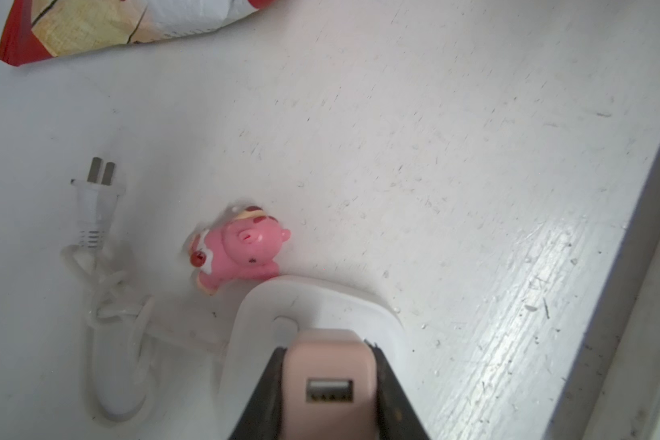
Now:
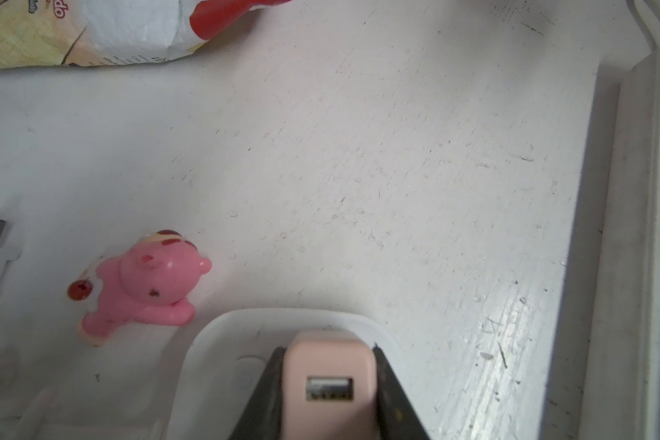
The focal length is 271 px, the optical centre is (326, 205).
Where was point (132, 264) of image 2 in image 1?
[233, 238]
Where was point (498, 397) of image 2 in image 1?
[537, 340]
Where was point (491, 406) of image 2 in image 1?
[530, 347]
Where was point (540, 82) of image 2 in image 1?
[638, 13]
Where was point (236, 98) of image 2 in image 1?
[290, 63]
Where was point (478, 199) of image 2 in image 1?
[541, 162]
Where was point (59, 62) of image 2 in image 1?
[125, 42]
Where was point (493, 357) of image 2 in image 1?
[537, 309]
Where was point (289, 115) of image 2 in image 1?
[344, 79]
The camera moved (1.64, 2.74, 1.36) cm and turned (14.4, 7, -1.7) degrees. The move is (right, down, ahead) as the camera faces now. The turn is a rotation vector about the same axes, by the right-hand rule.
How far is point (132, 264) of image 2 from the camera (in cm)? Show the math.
In image 1: (233, 238)
Lens distortion: small
With the camera's turn undone = (233, 238) rotated by (-14.4, -7, 1.7) degrees = (184, 311)
Shift in x = 184 - 132 = 52 px
Pixels from centre = 184 - 326 = -142 px
Depth = (focal length · move right - pixels from centre · move ahead) / shift = (271 · 1.64 - (-142) · 1.36) / 52 = (444.44 - (-193.12)) / 52 = 637.56 / 52 = 12.3 cm
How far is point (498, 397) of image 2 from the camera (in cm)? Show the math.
In image 1: (537, 340)
Lens distortion: small, but non-square pixels can throw off triangulation
Depth by eye ≈ 13.6 cm
